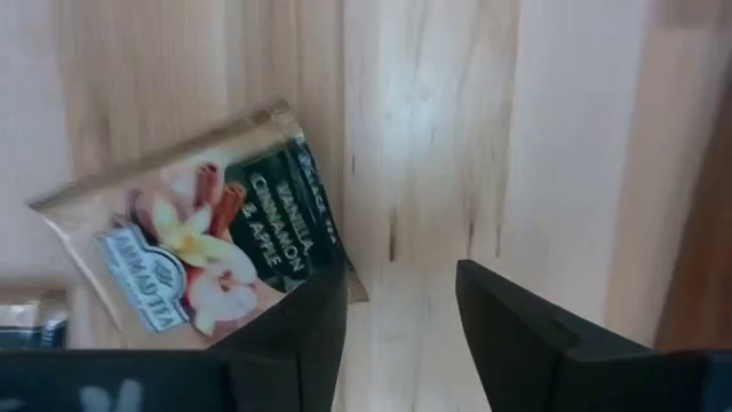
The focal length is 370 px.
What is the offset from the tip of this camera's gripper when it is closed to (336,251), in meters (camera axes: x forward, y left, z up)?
(0.007, 0.020, 0.005)

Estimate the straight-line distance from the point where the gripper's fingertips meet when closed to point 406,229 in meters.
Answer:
0.02

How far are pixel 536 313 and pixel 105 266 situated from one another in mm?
118

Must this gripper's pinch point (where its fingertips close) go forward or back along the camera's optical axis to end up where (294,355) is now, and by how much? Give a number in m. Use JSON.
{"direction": "back", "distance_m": 0.053}

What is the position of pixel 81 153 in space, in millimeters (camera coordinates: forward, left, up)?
(104, 81, 15)

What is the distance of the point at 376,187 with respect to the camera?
0.387ft

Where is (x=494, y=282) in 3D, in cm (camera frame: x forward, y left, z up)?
(8.9, -3.1, -1.8)

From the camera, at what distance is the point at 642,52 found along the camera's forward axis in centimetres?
12.3

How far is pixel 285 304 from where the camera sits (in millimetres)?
75

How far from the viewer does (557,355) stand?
0.193 ft

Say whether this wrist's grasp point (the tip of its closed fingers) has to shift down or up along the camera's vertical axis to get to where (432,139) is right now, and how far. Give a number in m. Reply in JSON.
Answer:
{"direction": "up", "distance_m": 0.040}

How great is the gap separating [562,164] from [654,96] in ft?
0.13

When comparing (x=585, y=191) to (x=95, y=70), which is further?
(x=585, y=191)

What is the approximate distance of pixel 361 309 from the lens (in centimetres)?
12.5

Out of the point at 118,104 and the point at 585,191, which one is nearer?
the point at 118,104

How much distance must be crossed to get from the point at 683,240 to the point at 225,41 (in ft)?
0.56

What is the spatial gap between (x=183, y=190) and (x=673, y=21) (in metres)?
0.17

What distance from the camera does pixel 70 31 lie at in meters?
0.10

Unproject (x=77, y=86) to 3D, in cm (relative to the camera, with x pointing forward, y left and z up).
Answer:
(10.1, 8.0, 3.4)

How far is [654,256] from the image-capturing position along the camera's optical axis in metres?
0.14

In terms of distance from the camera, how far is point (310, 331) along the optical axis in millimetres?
65

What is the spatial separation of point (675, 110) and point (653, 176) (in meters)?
0.02

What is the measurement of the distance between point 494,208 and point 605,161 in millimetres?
43

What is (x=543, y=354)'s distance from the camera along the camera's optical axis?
6.3 cm

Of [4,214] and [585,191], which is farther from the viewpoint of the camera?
[585,191]
